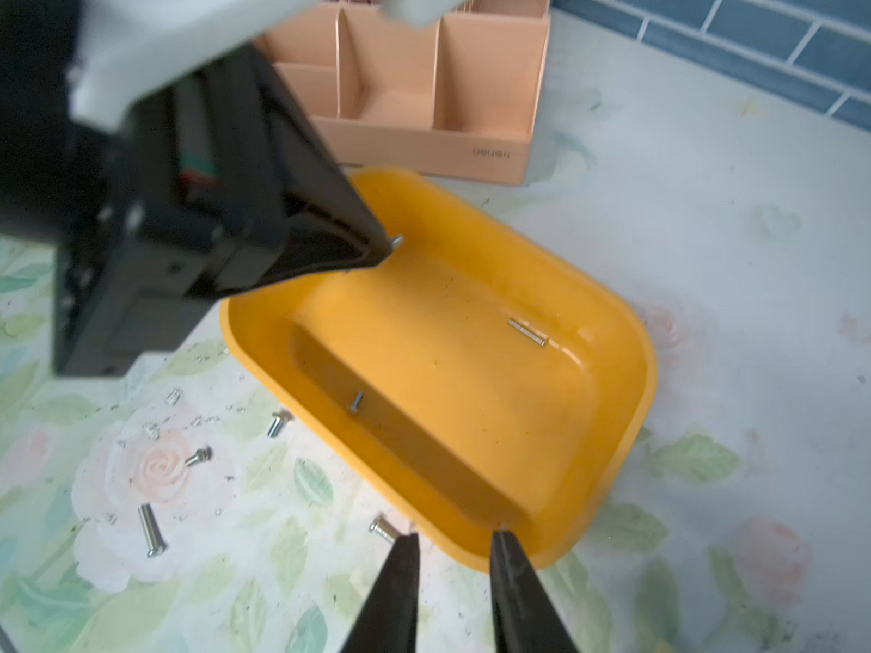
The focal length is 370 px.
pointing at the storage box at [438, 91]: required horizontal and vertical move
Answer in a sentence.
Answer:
I'd say 0.9 cm to the left and 12.4 cm up.
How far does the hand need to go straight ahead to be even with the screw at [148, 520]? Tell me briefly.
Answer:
Something like 10.1 cm.
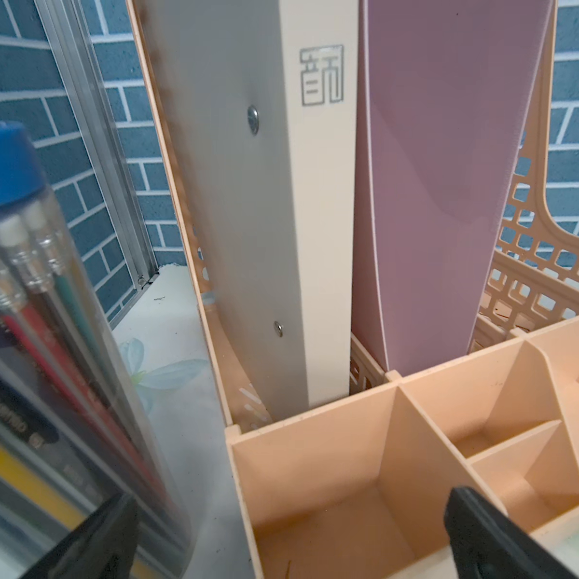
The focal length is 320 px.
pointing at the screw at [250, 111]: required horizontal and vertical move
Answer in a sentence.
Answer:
I'd say 1.5 cm to the left and 9.4 cm up.
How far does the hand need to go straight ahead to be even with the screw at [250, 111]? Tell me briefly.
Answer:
Something like 6.7 cm.
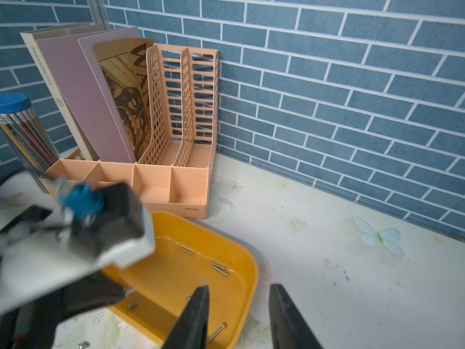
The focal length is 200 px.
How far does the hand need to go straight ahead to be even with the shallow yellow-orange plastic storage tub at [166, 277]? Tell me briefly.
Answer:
Something like 18.7 cm.
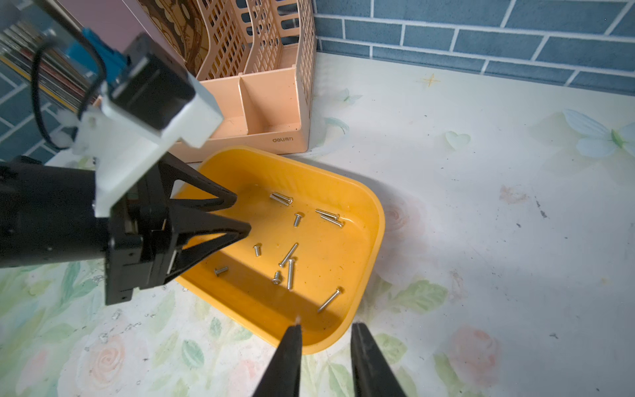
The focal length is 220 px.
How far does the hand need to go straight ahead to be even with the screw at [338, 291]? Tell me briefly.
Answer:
Something like 12.4 cm.
